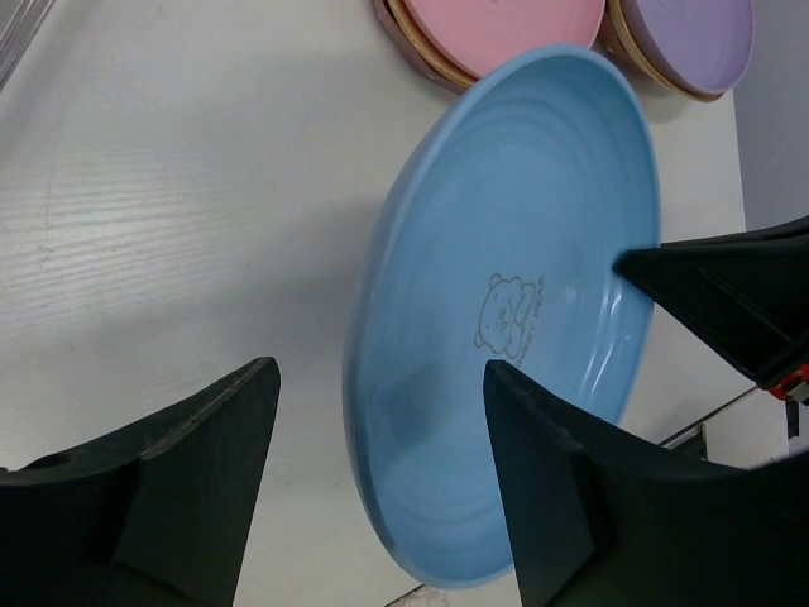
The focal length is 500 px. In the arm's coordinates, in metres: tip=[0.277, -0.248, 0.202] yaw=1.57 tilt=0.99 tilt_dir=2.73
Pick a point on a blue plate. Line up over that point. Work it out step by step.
Blue plate: pixel (515, 205)
Spot straight below the gripper: (381, 367)
Error right in the image: about 0.059 m
Error up in the image: about 0.056 m
Image right, in the arm's axes = (cos(yaw), sin(yaw)) = (cos(1.57), sin(1.57)) = (0.001, 1.000)
Image up, in the arm's axes = (-sin(yaw), cos(yaw)) = (-1.000, 0.001)
Move = error right * image right + error up * image up = 0.059 * (0.001, 1.000) + 0.056 * (-1.000, 0.001) = (-0.056, 0.059) m
Goal = tip + move = (0.277, -0.248) + (-0.056, 0.059) = (0.221, -0.189) m
Distance to move = sqrt((-0.056)^2 + 0.059^2) = 0.081 m
Lined up before the move (within 0.02 m)? 0.081 >= 0.02, so no
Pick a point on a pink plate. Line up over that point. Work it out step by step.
Pink plate: pixel (482, 34)
Spot straight below the gripper: (381, 367)
Error right in the image: about 0.165 m
Error up in the image: about 0.218 m
Image right, in the arm's axes = (cos(yaw), sin(yaw)) = (cos(1.57), sin(1.57)) = (0.001, 1.000)
Image up, in the arm's axes = (-sin(yaw), cos(yaw)) = (-1.000, 0.001)
Move = error right * image right + error up * image up = 0.165 * (0.001, 1.000) + 0.218 * (-1.000, 0.001) = (-0.218, 0.165) m
Goal = tip + move = (0.277, -0.248) + (-0.218, 0.165) = (0.059, -0.083) m
Distance to move = sqrt((-0.218)^2 + 0.165^2) = 0.273 m
Lined up before the move (within 0.02 m)? 0.273 >= 0.02, so no
